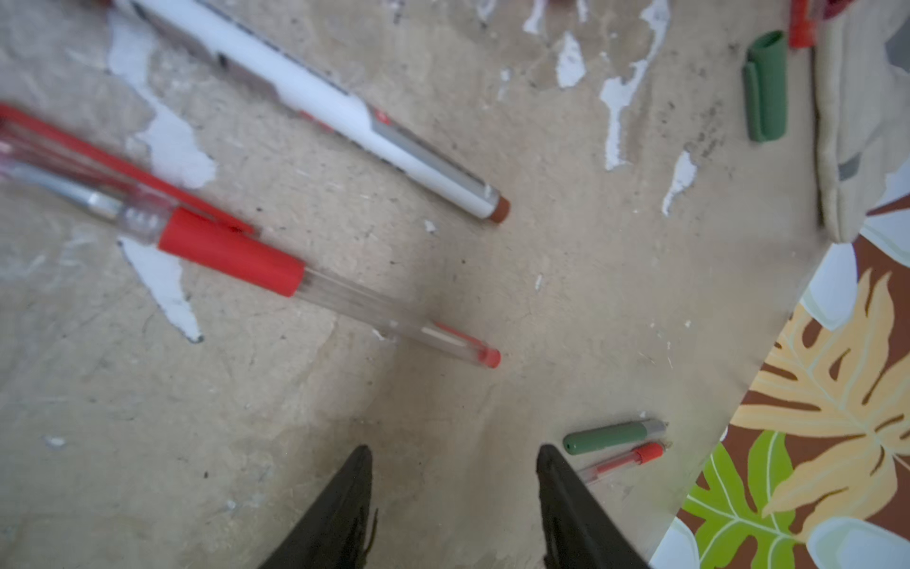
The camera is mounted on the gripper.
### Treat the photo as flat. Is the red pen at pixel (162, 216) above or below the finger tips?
above

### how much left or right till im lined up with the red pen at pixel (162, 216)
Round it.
6 centimeters left

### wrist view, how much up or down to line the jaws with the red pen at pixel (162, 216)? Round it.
7 centimeters up

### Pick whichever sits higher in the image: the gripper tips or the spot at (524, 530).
the gripper tips

